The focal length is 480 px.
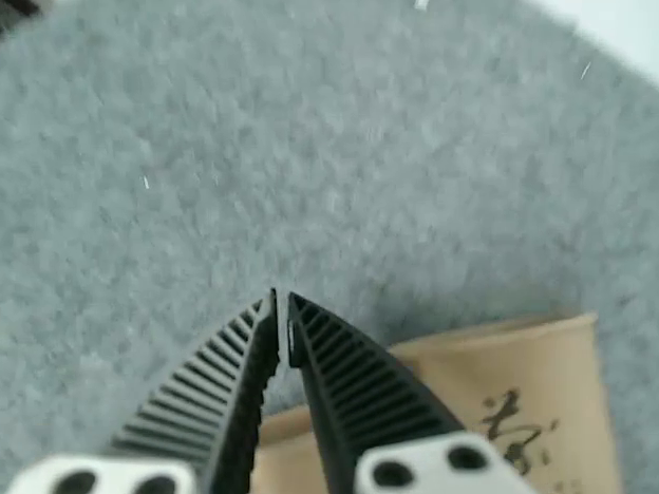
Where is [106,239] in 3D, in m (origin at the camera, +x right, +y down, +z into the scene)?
(-0.111, -0.004, 0.237)

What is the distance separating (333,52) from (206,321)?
0.182 metres

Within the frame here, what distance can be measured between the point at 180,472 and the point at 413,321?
18.2 centimetres

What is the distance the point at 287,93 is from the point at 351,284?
0.123m

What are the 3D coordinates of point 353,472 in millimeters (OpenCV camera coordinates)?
(4, 36, 77)

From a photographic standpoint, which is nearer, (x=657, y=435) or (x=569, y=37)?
(x=657, y=435)

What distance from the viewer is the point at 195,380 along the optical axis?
0.314ft

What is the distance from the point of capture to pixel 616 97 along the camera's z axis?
0.994 ft

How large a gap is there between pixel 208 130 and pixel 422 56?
5.62 inches

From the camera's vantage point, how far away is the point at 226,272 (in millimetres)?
236

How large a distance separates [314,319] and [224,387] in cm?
3.2

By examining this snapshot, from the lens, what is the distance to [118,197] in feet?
0.806

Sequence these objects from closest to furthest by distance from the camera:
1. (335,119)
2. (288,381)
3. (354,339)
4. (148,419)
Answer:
1. (148,419)
2. (354,339)
3. (288,381)
4. (335,119)

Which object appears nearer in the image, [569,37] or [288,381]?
[288,381]

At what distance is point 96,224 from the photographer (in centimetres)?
23.6

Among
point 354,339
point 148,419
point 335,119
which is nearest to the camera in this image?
point 148,419

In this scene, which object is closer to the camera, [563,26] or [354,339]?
[354,339]

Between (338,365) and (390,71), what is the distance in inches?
9.33

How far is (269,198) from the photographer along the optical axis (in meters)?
0.249

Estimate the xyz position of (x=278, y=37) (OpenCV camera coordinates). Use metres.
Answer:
(-0.032, -0.129, 0.297)

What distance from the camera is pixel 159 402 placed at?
9.0 cm

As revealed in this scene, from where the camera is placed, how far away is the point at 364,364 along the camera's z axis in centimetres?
10.3

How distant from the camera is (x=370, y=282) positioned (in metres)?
0.243
